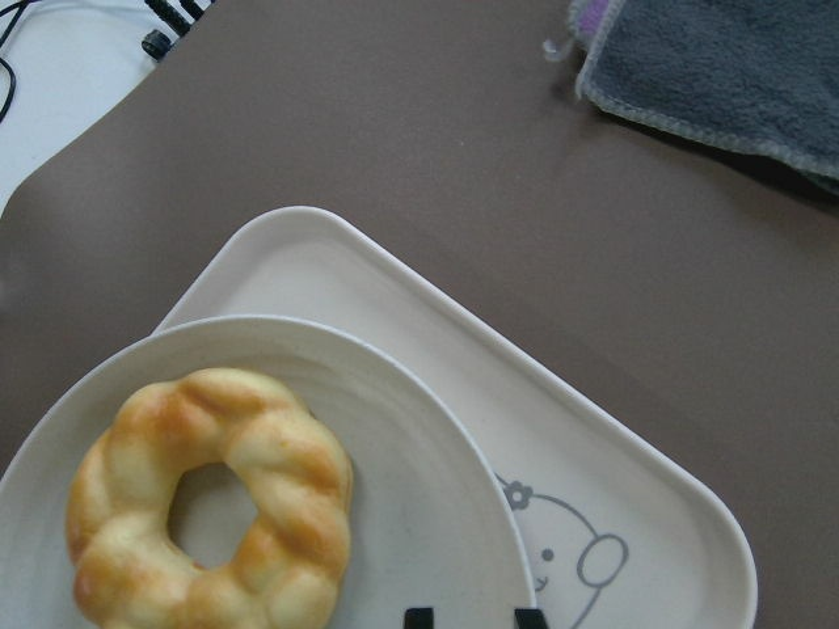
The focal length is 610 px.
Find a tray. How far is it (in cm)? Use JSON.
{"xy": [633, 544], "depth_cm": 19.7}
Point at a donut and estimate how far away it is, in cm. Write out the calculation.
Position in the image: (237, 418)
Edge pixels: (68, 497), (350, 497)
Apparent span = 350 - 68 = 282 px
Real span ≈ 9.0 cm
Distance from the camera = focal length · real span / apparent span = 610 · 9.0 / 282 = 19.5 cm
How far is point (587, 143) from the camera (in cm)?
23.6
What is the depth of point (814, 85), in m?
0.214
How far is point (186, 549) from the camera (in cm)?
20.8
